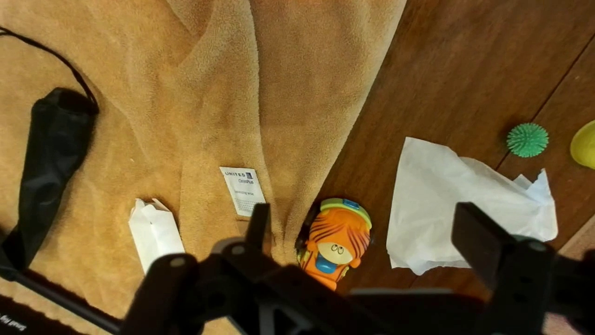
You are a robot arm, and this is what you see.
What's the camera depth reading for the orange toy car at <339, 233> (inches)? 16.9 inches
What's the camera depth reading for point <9, 190> (inches)? 20.9 inches
What's the camera depth reading for the white tissue at <441, 204> (inches)? 17.6 inches
What's the camera depth reading for point <103, 206> (inches)? 20.1 inches
What's the camera depth reading for point <2, 88> (inches)? 18.5 inches
What's the camera depth reading for point <358, 191> (inches)? 18.2 inches
Next: point <81, 92> or point <181, 273>, which is closer to the camera? point <181, 273>
